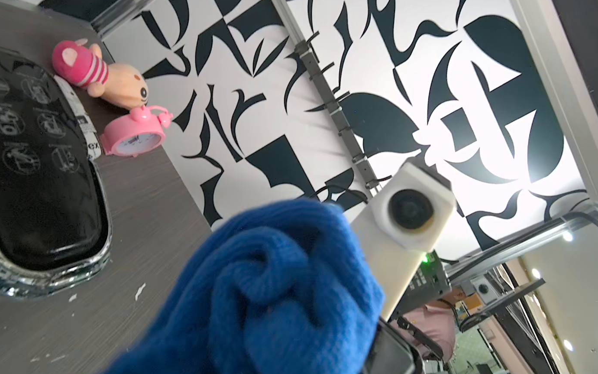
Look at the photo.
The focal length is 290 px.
Question: Estimate how far the spot at x=293, y=28 lies from the spot at x=578, y=180 in the physical scene. No need to be exact. Tell me briefly.
Answer: roughly 0.82 m

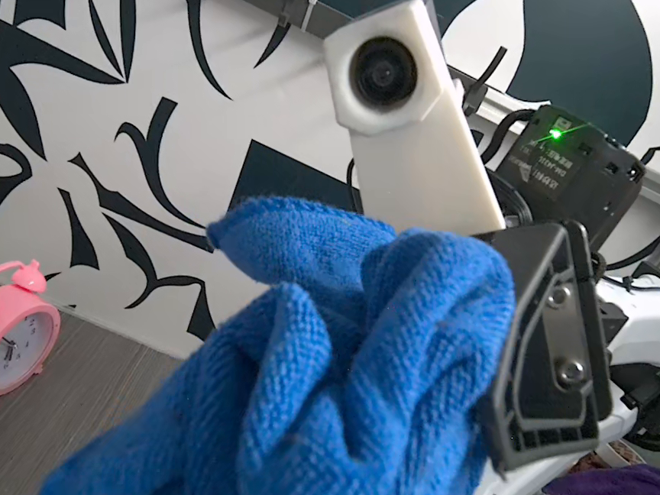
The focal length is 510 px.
Question: Estimate how far the cloth at x=279, y=451 lies from the spot at x=584, y=490 in the physical scene. No need to be exact. Tell me briefly.
Answer: roughly 0.81 m

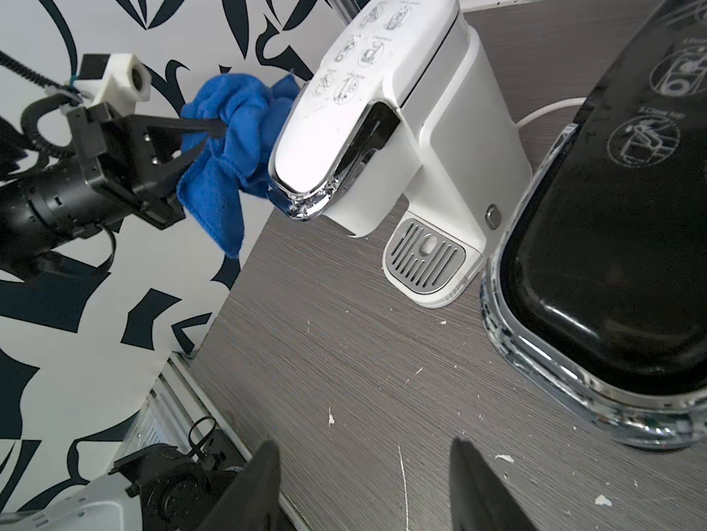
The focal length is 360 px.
Question: Estimate how far the spot at x=424, y=258 lies from the black coffee machine at x=684, y=204 in the physical scene. No need to be exact. Tell me briefly.
Answer: roughly 0.32 m

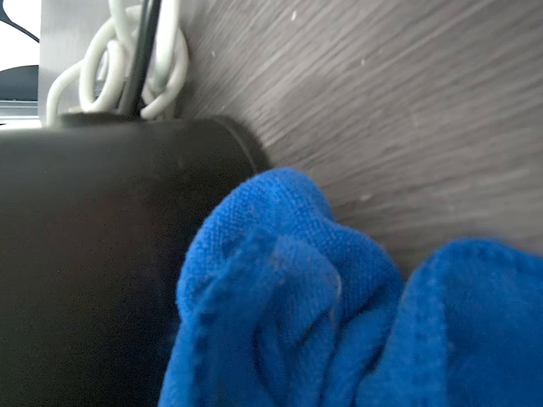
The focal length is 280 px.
Question: Estimate how far the spot at x=270, y=118 lies from the black wall at x=39, y=259 in the physical scene. No need to be exact. Tell me briefly.
Answer: roughly 0.08 m

